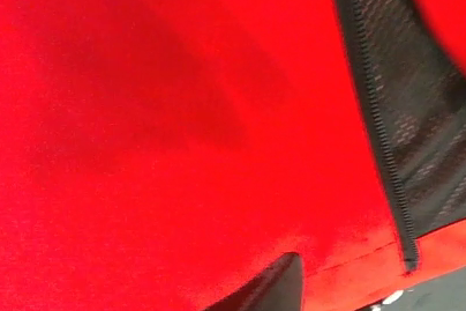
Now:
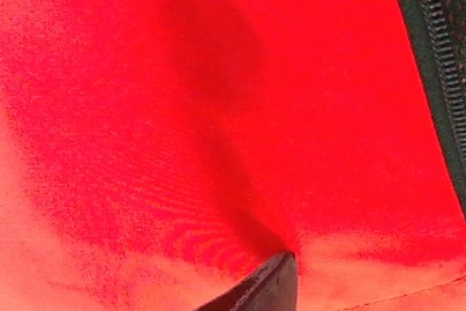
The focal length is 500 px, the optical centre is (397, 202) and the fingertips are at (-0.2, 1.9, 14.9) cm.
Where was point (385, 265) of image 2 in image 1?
[323, 238]
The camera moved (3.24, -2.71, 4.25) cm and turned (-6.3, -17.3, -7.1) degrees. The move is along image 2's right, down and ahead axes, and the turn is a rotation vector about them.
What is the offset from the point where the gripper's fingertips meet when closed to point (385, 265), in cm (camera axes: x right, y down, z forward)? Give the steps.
Same point in image 1: (323, 238)
Lens distortion: small
With the camera's turn undone = (323, 238) rotated by (6.3, 17.3, 7.1) degrees = (474, 183)
Shift in x = 474 - 385 = 89 px
Pixels from centre = 474 - 397 = 77 px
Depth = (focal length · move right - pixels from centre · move ahead) / shift = (500 · 3.24 - 77 · 4.25) / 89 = (1620 - 327.25) / 89 = 1292.75 / 89 = 14.5 cm
Right of the camera = (x - centre x) · depth / focal length = (385 - 397) · 14.5 / 500 = -0.3 cm
Down from the camera = (y - centre y) · depth / focal length = (265 - 202) · 14.5 / 500 = 1.8 cm
From the fingertips = (right, down, depth) - fingertips = (-0.3, 1.8, 14.5) - (-0.2, 1.9, 14.9) = (-0.1, -0.1, -0.4) cm
Between the fingers? yes
